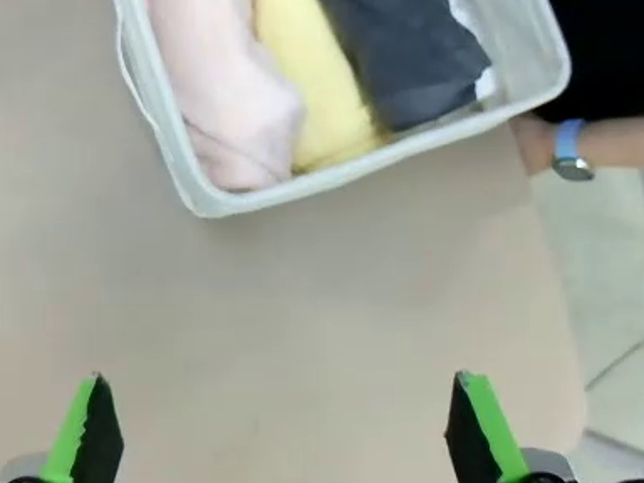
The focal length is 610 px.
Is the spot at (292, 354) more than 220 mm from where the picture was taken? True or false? True.
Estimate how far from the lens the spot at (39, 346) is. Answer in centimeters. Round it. ~43 cm.
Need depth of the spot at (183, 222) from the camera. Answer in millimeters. ~466 mm.
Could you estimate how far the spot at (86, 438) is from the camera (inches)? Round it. ~4 in.
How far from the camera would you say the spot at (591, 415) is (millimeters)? ~1711 mm.
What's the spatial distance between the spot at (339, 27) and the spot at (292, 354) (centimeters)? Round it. ~26 cm.
